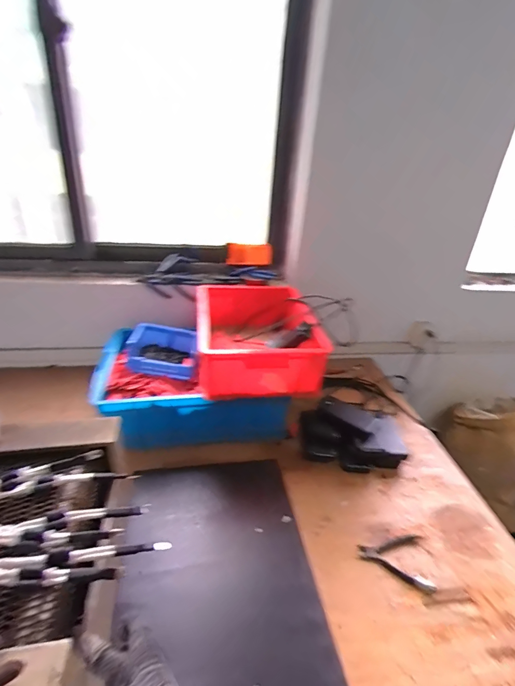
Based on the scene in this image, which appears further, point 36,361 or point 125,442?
point 36,361

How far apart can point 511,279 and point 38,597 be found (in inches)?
64.14

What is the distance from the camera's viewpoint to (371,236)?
48.53 inches

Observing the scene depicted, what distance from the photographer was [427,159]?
3.625ft

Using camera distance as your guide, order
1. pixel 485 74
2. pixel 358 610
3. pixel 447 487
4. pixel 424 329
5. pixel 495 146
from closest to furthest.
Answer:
1. pixel 358 610
2. pixel 447 487
3. pixel 485 74
4. pixel 495 146
5. pixel 424 329

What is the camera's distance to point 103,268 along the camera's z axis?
1150 millimetres

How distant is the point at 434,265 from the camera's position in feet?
4.216

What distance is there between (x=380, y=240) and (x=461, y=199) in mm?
272

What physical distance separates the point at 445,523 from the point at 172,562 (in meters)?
0.578

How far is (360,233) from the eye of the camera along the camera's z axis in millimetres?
1221

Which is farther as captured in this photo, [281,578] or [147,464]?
[147,464]

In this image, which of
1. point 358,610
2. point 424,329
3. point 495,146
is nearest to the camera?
point 358,610

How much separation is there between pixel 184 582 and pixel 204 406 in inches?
14.13

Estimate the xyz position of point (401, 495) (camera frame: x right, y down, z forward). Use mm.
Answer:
(334, 355, 858)

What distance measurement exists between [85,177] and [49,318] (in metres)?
0.423

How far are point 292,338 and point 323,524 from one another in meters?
0.411

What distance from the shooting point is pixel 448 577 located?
71.1cm

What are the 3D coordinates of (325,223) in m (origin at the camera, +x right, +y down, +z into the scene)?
(0.214, -0.375, 1.157)

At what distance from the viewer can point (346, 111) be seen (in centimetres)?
96.7

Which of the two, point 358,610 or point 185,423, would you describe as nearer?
point 358,610

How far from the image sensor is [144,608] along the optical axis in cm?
62.5

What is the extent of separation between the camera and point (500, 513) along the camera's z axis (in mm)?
1465

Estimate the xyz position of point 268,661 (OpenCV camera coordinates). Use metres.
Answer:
(0.017, 0.496, 0.575)
